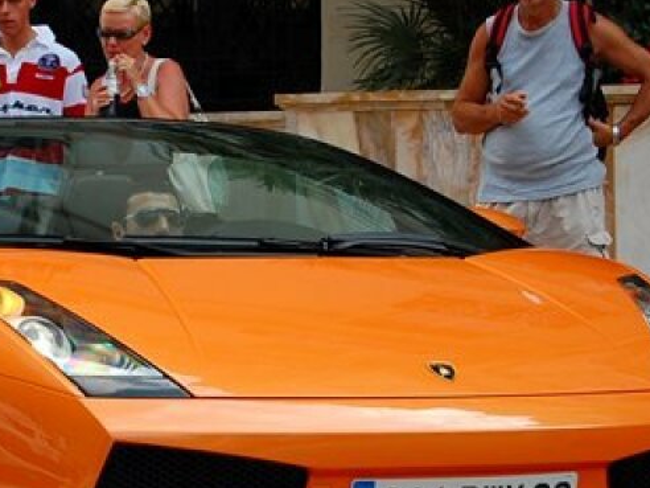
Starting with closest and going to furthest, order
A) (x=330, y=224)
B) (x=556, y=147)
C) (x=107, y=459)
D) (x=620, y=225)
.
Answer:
(x=107, y=459)
(x=330, y=224)
(x=556, y=147)
(x=620, y=225)

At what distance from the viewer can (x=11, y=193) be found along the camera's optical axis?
7827mm

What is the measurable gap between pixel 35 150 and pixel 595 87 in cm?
324

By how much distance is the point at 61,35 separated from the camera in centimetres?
1800

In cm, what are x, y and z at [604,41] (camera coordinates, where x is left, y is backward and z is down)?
(-91, -1075, -66)

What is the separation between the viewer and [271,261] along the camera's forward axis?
298 inches

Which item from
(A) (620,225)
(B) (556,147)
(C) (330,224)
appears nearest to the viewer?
(C) (330,224)

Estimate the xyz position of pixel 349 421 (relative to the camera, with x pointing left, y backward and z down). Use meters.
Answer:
(-0.05, -6.82, 0.37)

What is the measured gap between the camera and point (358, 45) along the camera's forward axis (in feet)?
54.1

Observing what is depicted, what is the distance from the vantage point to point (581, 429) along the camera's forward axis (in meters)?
7.02

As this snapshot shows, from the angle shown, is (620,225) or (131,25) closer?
(131,25)

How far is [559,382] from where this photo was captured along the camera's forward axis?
7.16 m

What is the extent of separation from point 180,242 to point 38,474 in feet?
3.39

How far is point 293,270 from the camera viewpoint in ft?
24.7

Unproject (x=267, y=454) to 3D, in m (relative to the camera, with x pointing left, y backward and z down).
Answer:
(0.12, -6.74, 0.43)

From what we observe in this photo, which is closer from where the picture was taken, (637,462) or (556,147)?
(637,462)

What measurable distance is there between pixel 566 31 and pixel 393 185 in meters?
2.42

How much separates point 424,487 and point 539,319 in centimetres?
72

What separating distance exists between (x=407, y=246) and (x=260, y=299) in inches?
29.4

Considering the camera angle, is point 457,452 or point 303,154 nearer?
point 457,452

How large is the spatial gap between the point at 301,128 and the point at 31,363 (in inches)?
317

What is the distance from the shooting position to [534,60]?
1077 cm

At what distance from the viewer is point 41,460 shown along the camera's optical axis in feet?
22.2
